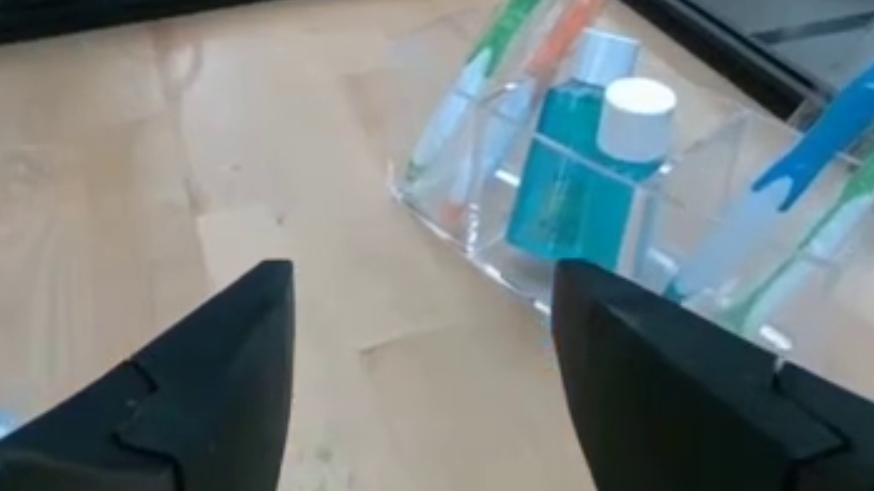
Please estimate how far the cup at [657, 199] lies ahead of the gripper tips along its pointing axis.
(A) 156 millimeters
(B) 76 millimeters
Answer: A
State whether the cup at [657, 199] appears left or right of the gripper.
(A) left
(B) right
Answer: B
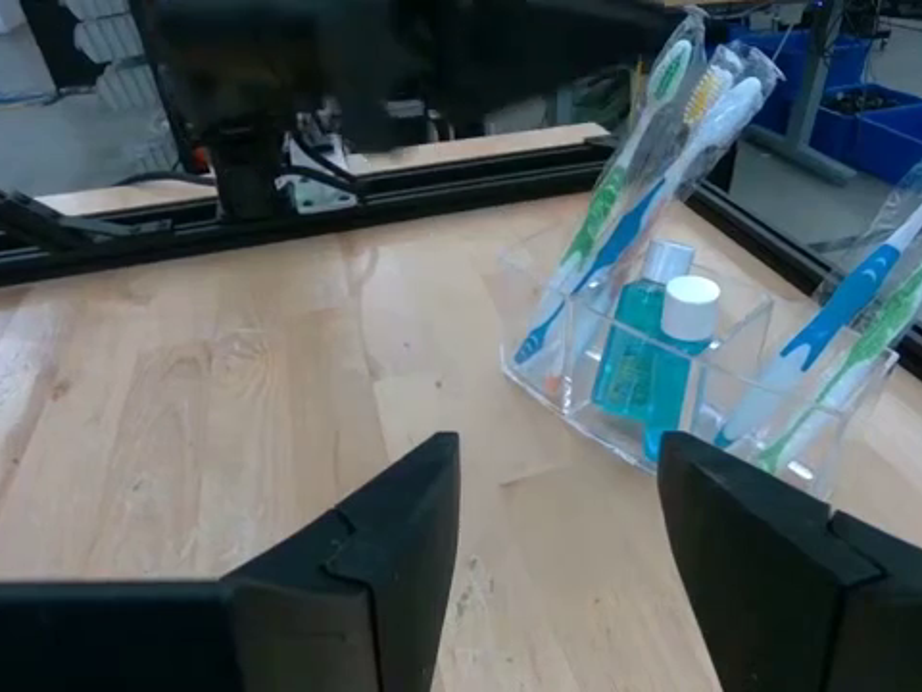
Please estimate how far the teal white-capped bottle at [644, 366] lies ahead of the gripper tips along its pointing axis.
(A) 352 millimeters
(B) 172 millimeters
Answer: B
State whether the teal white-capped bottle at [644, 366] appears left or right of the gripper.
(A) left
(B) right
Answer: B
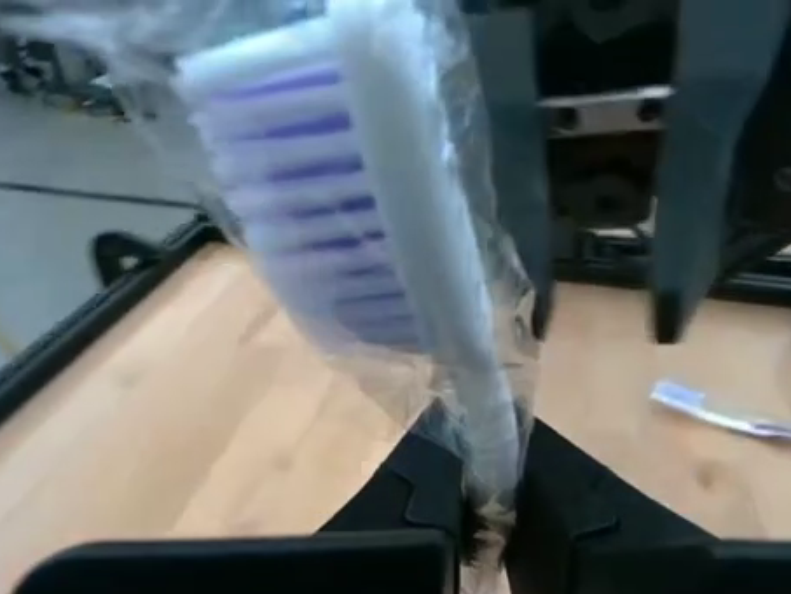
State whether the wrapped toothbrush at [383, 227] appears left or right of the gripper.
(A) right
(B) left
Answer: B
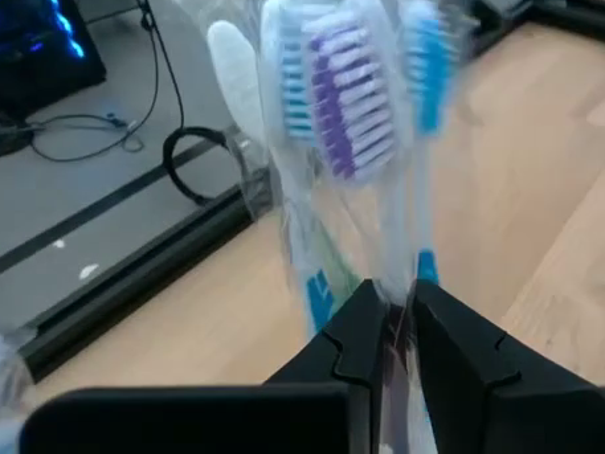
State whether the wrapped toothbrush at [352, 123] appears left or right of the gripper.
(A) left
(B) right
Answer: A
